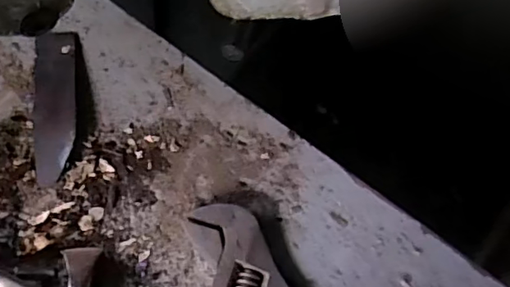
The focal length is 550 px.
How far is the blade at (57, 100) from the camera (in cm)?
59.8
